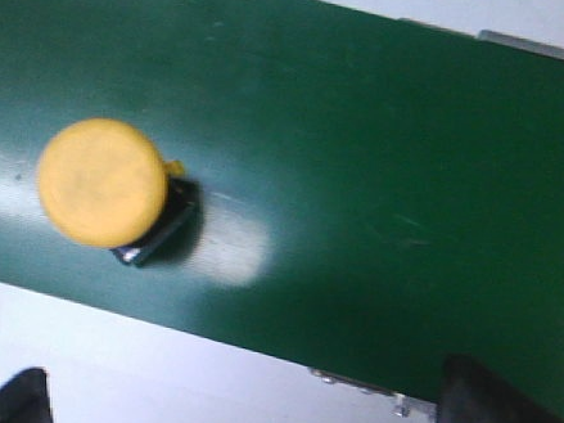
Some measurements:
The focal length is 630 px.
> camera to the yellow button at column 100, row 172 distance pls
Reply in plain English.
From the viewpoint of this photo, the yellow button at column 100, row 172 is 185 mm away.
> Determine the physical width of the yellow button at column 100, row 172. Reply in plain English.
A grasp on the yellow button at column 100, row 172 requires a jaw opening of about 38 mm.
